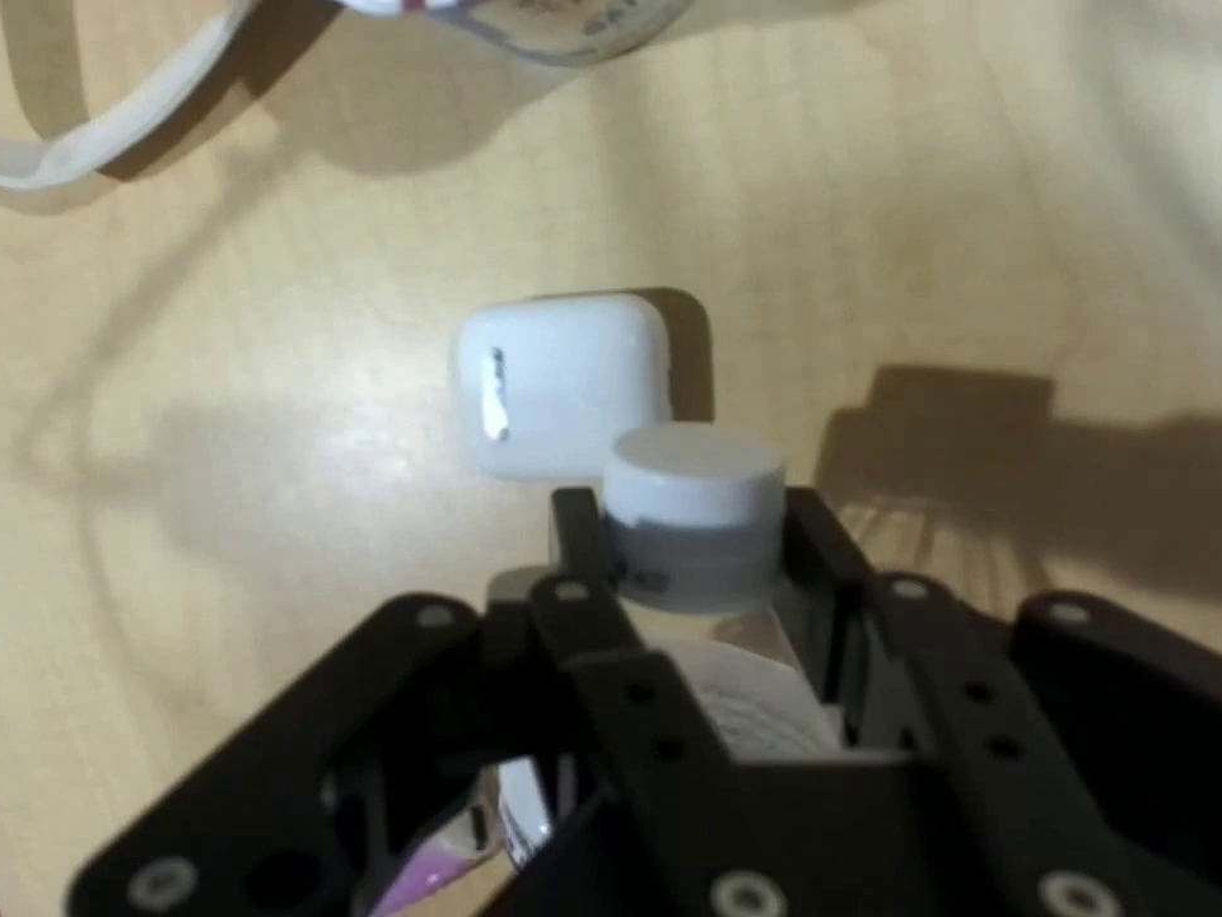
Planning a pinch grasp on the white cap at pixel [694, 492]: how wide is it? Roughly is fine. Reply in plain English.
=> I'd put it at 30 millimetres.
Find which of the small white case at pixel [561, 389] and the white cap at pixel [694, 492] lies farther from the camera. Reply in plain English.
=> I'd go with the small white case.
